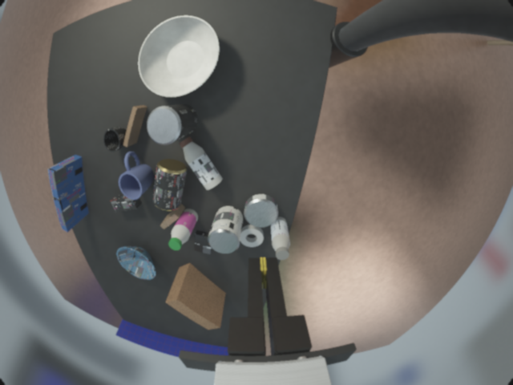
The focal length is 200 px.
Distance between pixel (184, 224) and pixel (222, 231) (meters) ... 0.111
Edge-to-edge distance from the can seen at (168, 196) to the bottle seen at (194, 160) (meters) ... 0.011
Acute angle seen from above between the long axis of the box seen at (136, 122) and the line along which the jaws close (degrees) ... 63
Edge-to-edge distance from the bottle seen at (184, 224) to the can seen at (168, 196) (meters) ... 0.029
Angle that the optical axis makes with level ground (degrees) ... 64
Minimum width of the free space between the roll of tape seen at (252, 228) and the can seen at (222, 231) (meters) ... 0.013
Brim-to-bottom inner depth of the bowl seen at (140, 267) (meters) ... 0.053
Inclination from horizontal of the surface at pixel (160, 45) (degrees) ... 43
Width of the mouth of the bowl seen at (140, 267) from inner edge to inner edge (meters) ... 0.154
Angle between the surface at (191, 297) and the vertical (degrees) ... 0
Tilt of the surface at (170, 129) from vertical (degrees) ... 90
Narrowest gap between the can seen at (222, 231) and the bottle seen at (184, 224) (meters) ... 0.054
